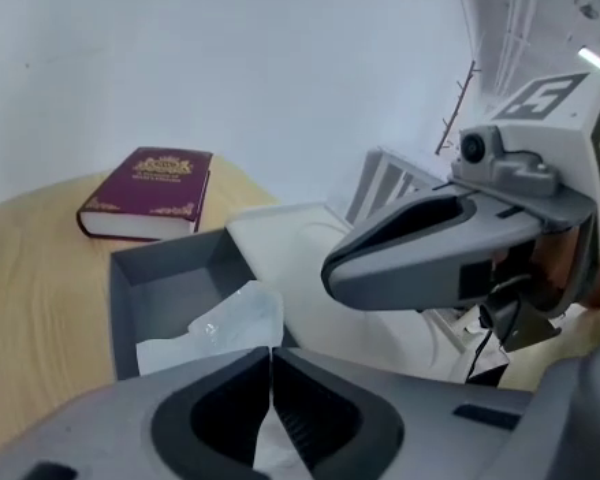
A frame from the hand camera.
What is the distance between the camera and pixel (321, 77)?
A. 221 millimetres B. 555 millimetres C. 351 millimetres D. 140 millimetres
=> B. 555 millimetres
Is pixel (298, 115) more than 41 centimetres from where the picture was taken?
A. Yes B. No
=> A. Yes
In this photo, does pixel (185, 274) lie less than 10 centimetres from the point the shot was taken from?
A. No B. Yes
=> A. No
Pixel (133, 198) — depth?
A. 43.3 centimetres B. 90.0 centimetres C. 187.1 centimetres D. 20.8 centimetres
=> D. 20.8 centimetres
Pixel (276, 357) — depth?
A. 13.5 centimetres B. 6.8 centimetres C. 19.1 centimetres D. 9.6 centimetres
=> D. 9.6 centimetres
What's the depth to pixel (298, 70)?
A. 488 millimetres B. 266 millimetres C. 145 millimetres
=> A. 488 millimetres
